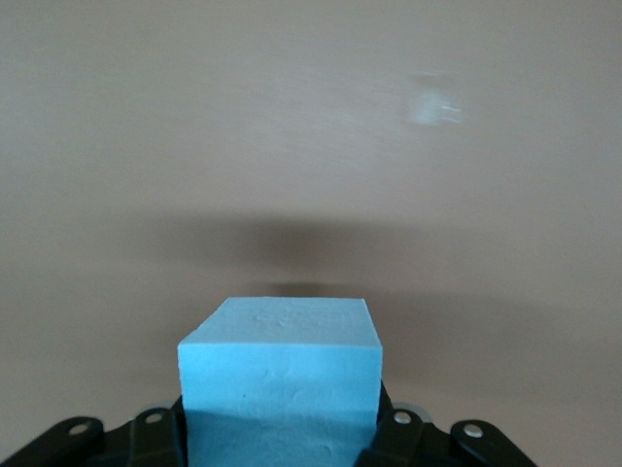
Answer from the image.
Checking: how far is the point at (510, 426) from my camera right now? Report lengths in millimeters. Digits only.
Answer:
254
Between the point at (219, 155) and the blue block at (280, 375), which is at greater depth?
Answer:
point at (219, 155)
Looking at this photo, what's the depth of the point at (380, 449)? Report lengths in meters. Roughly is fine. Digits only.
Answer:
0.09
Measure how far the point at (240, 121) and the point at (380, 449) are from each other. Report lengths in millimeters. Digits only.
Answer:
182
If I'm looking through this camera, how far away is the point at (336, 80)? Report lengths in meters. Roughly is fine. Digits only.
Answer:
0.21
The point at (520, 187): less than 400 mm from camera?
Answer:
Yep
